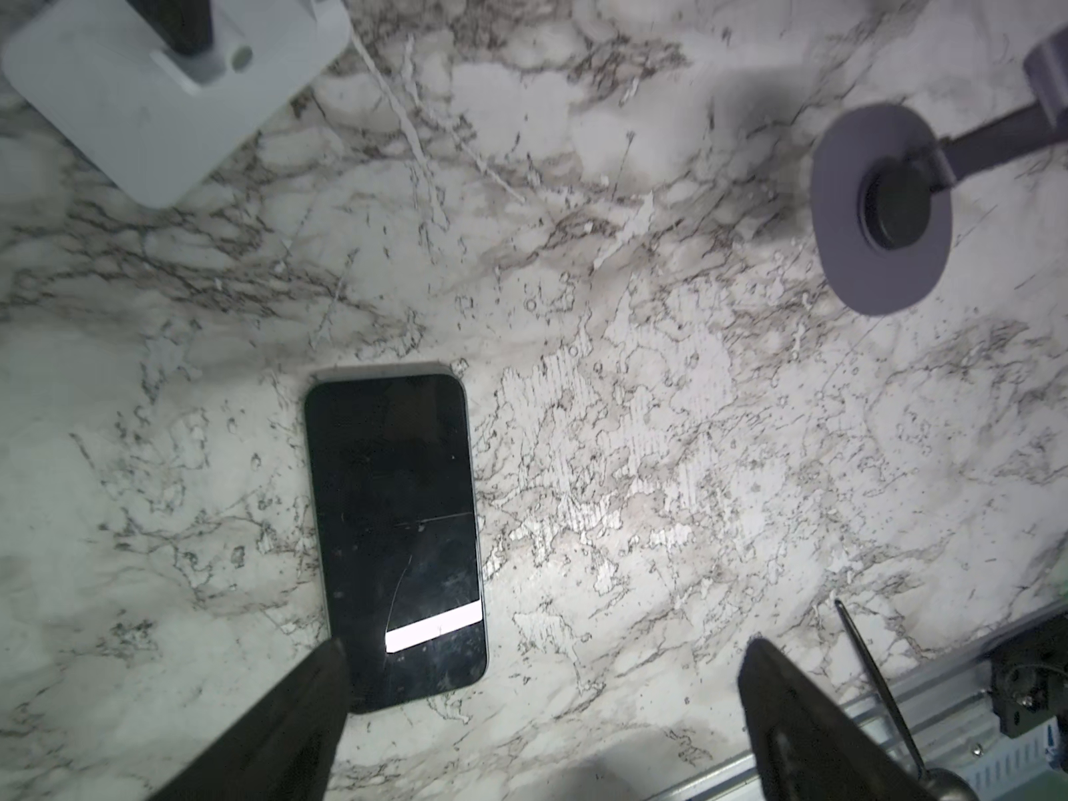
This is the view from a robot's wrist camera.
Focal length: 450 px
Could you estimate the x, y, z coordinates of the phone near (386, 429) relative to the camera? I'd like them in centimeters, and the axes are x right, y down, z forward.
Answer: [-7.0, 0.8, 20.2]
